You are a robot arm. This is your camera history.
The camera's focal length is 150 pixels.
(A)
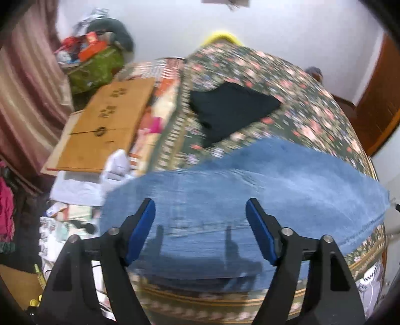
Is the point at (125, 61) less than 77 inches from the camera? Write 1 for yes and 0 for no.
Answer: 1
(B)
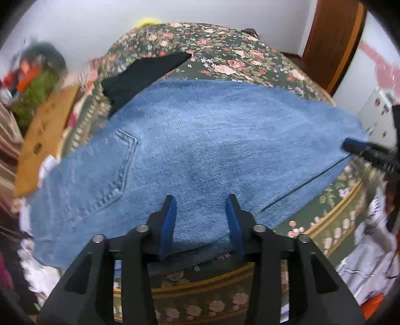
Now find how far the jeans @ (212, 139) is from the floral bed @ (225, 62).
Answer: 11.6 inches
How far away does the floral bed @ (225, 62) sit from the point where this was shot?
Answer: I'd say 13.1 inches.
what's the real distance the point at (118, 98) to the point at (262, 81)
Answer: Just about 14.2 inches.
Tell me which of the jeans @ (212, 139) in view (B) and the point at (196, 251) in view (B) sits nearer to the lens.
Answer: The point at (196, 251) in view (B), it seems.
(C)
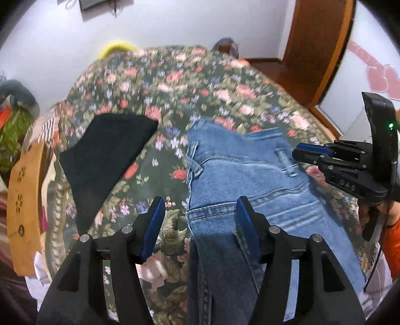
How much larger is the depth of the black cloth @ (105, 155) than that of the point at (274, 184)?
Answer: Something like 4.2 inches.
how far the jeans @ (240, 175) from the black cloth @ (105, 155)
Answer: Roughly 10.5 inches.
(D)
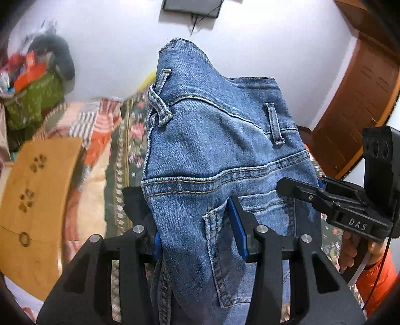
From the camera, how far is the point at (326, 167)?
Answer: Approximately 61.3 inches.
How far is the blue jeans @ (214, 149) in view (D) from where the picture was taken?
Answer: The camera is 4.0 inches from the blue jeans @ (214, 149) in view (D).
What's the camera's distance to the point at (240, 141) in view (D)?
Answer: About 4.7 inches.
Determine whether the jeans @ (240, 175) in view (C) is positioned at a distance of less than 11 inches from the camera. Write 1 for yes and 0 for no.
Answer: 1
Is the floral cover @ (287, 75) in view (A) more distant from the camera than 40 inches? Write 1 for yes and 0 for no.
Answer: 0
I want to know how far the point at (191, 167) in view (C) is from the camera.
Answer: I'd estimate 6.8 inches.
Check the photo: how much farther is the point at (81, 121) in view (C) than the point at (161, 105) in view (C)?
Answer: The point at (81, 121) in view (C) is 2.0 inches farther back.
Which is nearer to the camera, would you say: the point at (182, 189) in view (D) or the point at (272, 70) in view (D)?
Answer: The point at (182, 189) in view (D).
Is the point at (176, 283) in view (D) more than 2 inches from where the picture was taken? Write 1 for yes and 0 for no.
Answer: 1
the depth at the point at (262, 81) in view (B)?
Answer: Maybe 13.2 inches.
